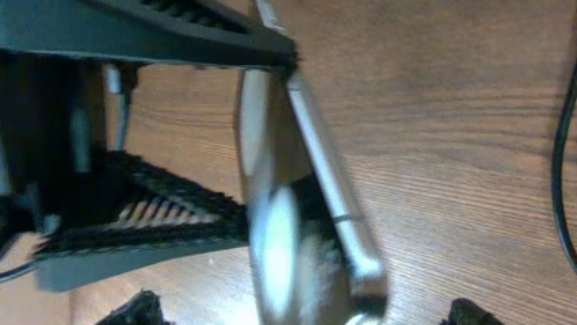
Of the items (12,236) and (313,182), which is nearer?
(313,182)

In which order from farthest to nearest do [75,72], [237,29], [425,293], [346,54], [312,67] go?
[312,67], [346,54], [425,293], [75,72], [237,29]

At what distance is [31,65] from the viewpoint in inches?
5.39

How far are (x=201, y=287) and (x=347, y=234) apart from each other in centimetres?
39.9

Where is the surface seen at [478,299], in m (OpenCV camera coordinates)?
(0.103, 0.074, 0.233)

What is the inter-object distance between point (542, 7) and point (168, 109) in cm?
37.2

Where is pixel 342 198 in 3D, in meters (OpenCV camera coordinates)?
(0.011, 0.007, 0.088)

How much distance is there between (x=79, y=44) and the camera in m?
0.110

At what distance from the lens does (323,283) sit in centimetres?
8.8

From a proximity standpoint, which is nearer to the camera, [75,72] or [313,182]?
[313,182]

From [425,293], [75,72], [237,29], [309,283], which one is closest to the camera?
[309,283]

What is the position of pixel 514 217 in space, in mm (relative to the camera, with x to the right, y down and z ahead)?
(114, 28, 216)

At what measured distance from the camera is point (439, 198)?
0.808 ft

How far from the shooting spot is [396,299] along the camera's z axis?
0.273 m

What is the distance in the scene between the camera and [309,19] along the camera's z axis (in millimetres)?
312

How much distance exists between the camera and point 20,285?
2.451 feet

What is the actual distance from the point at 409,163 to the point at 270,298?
0.157 m

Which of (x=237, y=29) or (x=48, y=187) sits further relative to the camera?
(x=48, y=187)

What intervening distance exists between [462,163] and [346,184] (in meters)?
0.165

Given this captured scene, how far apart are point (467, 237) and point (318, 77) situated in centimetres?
14.6

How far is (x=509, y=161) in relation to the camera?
0.215 meters

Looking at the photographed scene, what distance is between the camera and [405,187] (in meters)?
0.262

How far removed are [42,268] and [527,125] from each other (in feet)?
0.703
